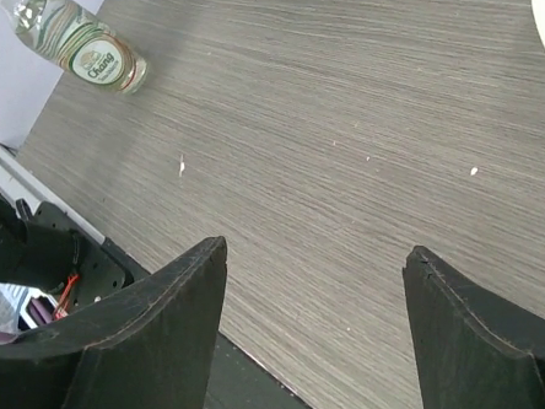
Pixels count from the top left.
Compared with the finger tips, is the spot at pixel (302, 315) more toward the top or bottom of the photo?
The spot at pixel (302, 315) is closer to the bottom edge than the finger tips.
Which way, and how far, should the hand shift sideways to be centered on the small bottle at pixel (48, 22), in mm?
For the small bottle at pixel (48, 22): 262 mm left.
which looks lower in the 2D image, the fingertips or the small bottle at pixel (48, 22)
In the 2D image, the fingertips appear lower than the small bottle at pixel (48, 22).
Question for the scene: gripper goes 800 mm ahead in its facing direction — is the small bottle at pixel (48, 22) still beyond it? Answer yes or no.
no
